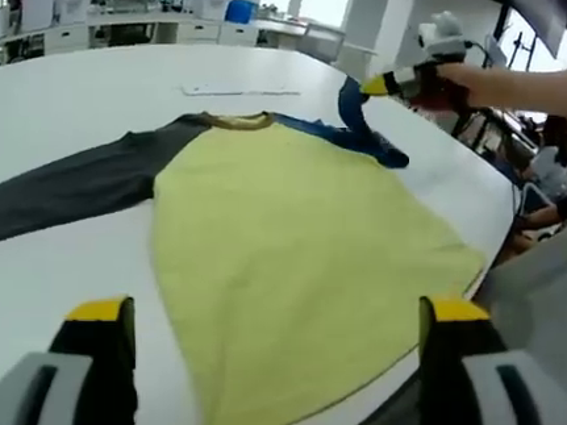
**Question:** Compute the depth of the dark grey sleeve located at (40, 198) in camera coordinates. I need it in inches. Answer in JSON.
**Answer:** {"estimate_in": 8.6}

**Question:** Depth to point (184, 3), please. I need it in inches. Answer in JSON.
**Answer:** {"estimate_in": 171.3}

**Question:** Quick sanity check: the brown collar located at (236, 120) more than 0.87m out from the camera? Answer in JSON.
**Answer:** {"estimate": false}

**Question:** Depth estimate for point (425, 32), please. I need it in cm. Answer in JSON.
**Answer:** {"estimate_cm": 31.6}

